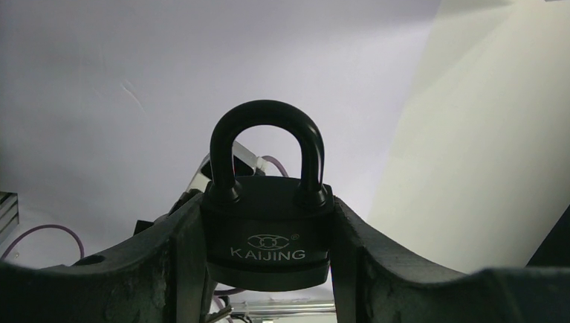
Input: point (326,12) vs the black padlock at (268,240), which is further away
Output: Point (326,12).
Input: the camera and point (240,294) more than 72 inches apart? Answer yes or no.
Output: No.
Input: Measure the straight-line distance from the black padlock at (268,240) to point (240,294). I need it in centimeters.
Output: 88.9 centimeters.
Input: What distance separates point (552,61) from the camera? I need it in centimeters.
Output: 100.4 centimeters.
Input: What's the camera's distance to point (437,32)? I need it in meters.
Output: 0.851 meters.
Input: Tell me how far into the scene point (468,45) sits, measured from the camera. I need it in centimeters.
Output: 89.4 centimeters.
